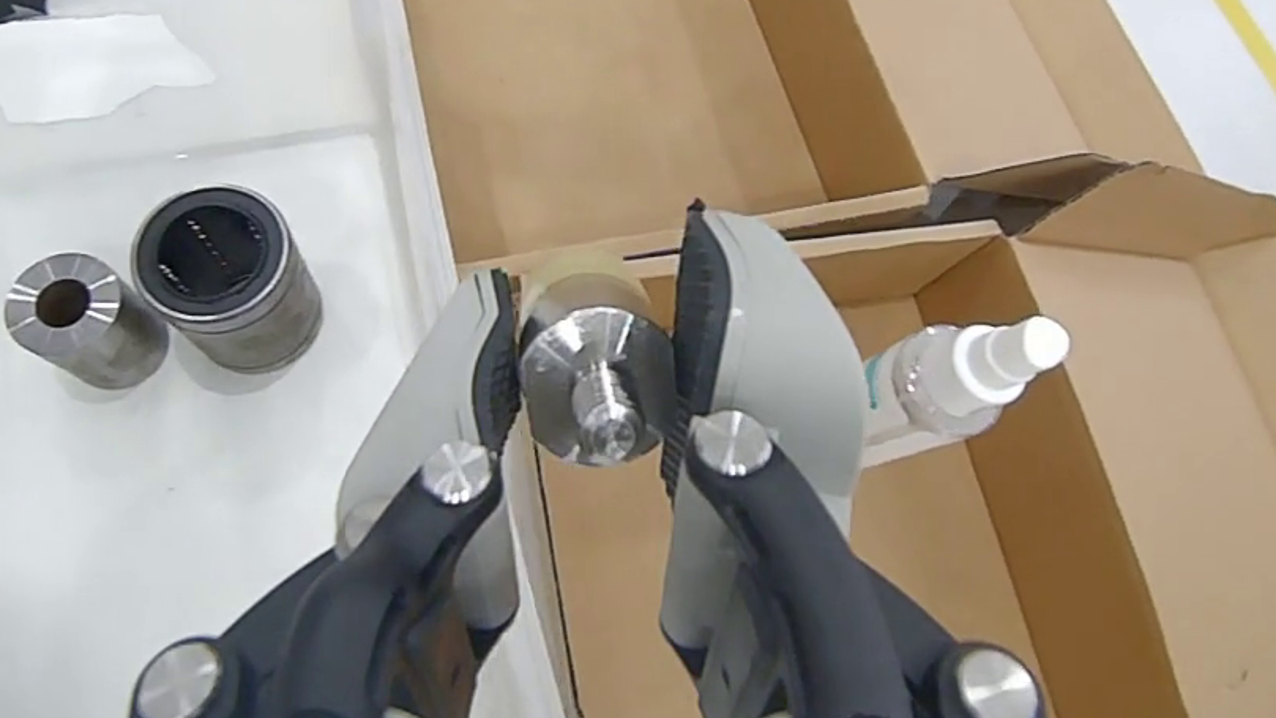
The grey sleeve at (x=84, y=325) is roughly 3.6 cm across.
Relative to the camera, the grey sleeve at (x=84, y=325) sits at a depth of 25.5 cm.
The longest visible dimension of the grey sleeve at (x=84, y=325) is 5.9 cm.
